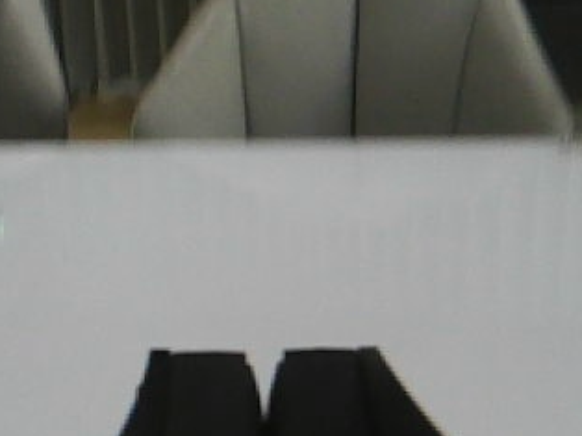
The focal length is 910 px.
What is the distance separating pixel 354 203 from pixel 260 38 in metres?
0.35

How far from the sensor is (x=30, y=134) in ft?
3.67

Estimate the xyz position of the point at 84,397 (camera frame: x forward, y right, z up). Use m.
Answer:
(0.511, -0.115, -0.100)

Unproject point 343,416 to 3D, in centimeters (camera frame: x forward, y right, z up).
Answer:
(10.5, 0.6, -2.2)

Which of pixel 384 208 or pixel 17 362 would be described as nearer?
pixel 17 362

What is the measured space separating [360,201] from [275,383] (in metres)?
0.67

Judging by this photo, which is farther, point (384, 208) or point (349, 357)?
point (384, 208)

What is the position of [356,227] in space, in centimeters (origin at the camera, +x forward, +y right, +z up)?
(73.1, 5.2, -0.7)

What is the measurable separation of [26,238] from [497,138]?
52.0 centimetres

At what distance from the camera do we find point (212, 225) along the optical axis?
2.430 ft

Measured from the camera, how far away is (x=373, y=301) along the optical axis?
2.013 ft

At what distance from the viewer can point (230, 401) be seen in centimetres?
10.6

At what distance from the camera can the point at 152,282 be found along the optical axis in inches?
25.43

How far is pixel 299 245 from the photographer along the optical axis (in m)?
0.70

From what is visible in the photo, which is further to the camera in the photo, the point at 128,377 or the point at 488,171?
the point at 488,171

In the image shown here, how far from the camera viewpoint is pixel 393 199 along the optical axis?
0.78 metres

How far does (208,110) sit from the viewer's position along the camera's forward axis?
3.404 ft

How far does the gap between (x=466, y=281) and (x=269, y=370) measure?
17.4 centimetres

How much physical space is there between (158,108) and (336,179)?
0.894 feet

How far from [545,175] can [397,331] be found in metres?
0.32

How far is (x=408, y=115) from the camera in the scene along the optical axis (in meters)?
1.05

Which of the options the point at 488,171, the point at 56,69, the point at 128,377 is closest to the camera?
the point at 128,377

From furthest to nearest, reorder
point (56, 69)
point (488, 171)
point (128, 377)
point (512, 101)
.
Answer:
point (56, 69), point (512, 101), point (488, 171), point (128, 377)
